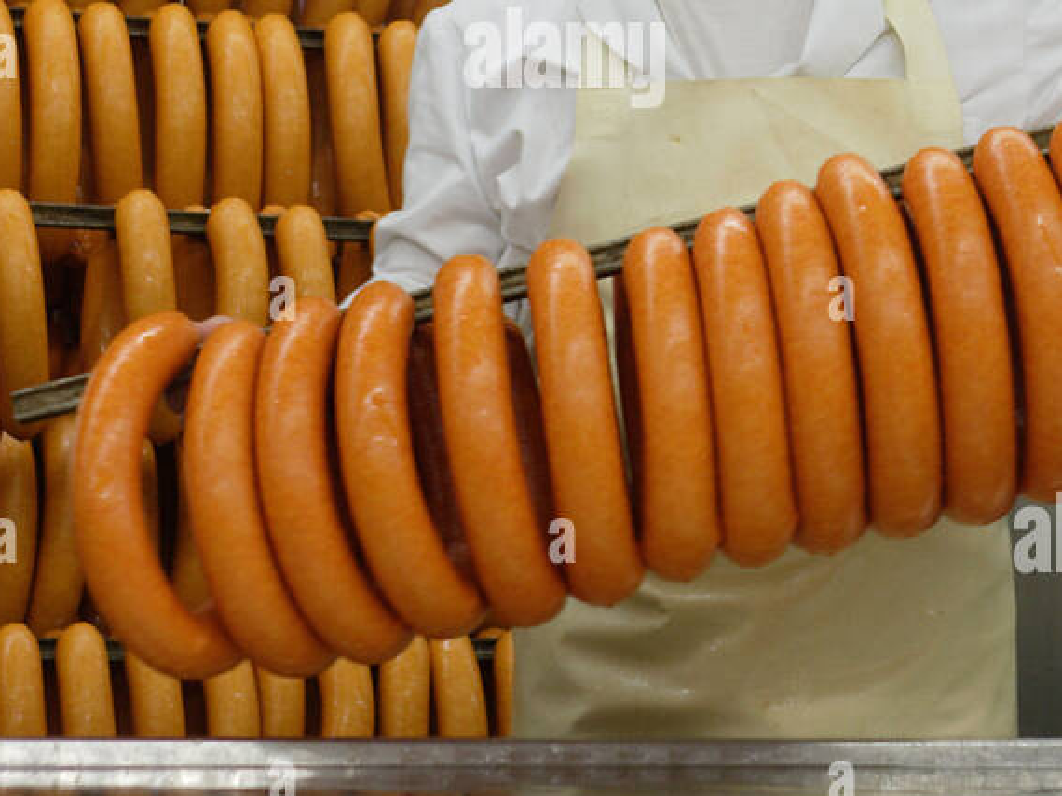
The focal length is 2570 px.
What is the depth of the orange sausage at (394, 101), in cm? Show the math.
Endpoints: (397, 20), (397, 205)
True size ≈ 23.4 cm
Size in the image = 205 - 20 = 185 px
Distance = focal length · true size / size in the image = 2570 · 23.4 / 185 = 325.1 cm
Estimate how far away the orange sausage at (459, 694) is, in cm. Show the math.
Endpoints: (456, 638), (464, 739)
True size ≈ 12.3 cm
Size in the image = √((464 - 456)² + (739 - 638)²) = 101 px
Distance = focal length · true size / size in the image = 2570 · 12.3 / 101 = 313.0 cm
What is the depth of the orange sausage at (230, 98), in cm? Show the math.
Endpoints: (233, 10), (240, 199)
True size ≈ 22.9 cm
Size in the image = √((240 - 233)² + (199 - 10)²) = 189 px
Distance = focal length · true size / size in the image = 2570 · 22.9 / 189 = 311.4 cm
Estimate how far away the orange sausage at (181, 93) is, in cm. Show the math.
Endpoints: (175, 3), (182, 209)
True size ≈ 24.7 cm
Size in the image = √((182 - 175)² + (209 - 3)²) = 206 px
Distance = focal length · true size / size in the image = 2570 · 24.7 / 206 = 308.2 cm
